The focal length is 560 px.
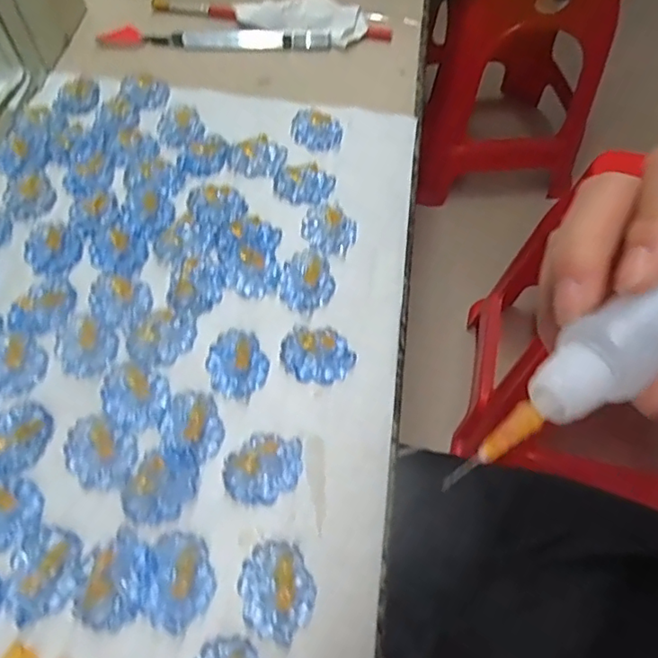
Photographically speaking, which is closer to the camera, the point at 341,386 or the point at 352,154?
the point at 341,386

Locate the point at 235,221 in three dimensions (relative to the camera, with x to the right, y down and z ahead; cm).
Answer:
(-5.7, -6.5, 33.8)

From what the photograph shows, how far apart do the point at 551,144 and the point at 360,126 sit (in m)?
1.01

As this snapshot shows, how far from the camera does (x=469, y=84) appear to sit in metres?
1.14

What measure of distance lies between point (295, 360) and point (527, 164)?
115.5 cm

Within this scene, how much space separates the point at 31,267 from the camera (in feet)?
1.05

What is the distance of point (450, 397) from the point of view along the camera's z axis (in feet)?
4.25

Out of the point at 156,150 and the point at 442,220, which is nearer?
the point at 156,150

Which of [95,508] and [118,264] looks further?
[118,264]

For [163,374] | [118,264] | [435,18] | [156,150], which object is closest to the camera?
[163,374]

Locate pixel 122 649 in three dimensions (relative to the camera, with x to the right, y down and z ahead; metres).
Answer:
(-0.084, 0.130, 0.227)

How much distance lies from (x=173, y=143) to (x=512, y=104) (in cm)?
137.5

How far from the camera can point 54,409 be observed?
0.28 metres

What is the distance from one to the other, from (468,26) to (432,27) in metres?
0.07

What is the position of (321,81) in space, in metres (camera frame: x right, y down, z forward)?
(-0.006, -0.193, 0.436)

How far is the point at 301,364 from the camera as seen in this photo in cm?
29.1

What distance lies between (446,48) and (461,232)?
435mm

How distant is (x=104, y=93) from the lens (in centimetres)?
40.1

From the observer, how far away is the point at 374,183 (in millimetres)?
360

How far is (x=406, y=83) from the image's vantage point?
16.67 inches

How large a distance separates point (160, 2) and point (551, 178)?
1.06m

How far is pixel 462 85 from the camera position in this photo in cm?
114.9

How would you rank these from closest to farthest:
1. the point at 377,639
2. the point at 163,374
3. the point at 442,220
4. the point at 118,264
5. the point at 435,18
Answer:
the point at 377,639 < the point at 163,374 < the point at 118,264 < the point at 435,18 < the point at 442,220
